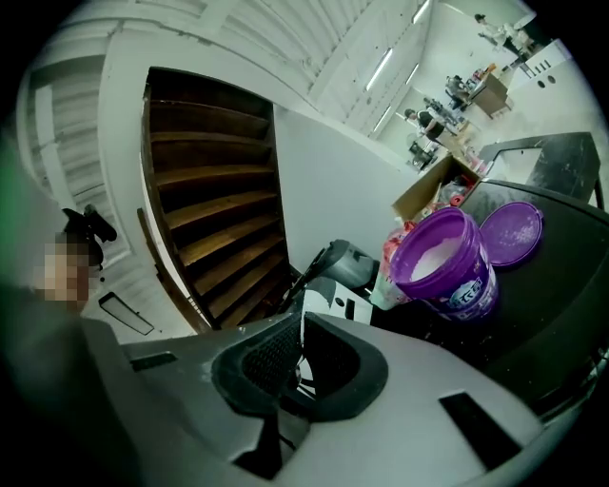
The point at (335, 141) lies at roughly 4.0 feet from the camera.
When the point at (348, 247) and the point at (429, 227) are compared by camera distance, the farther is the point at (348, 247).
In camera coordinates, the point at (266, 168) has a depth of 4.8 feet.
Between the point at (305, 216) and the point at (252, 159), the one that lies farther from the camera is the point at (305, 216).
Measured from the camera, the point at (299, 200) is 5.2 feet away.
